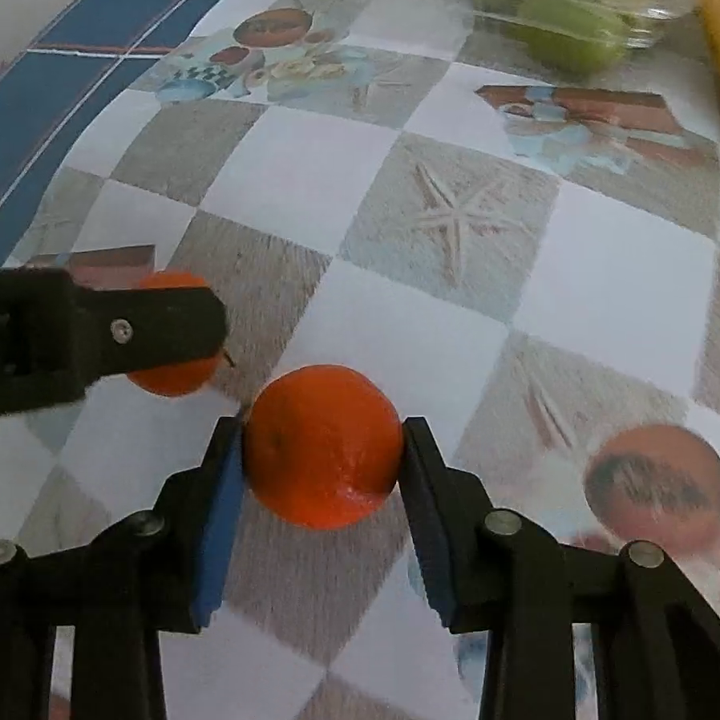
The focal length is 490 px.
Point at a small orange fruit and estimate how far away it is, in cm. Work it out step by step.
Position in the image: (321, 435)
Opposite edges: (244, 446), (402, 446)
Apparent size = 402 − 244 = 158 px
Actual size ≈ 3.5 cm
Depth = focal length × actual size / apparent size = 490 × 3.5 / 158 = 10.9 cm
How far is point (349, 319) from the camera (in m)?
0.17
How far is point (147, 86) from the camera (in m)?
0.26
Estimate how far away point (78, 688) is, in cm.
4.0
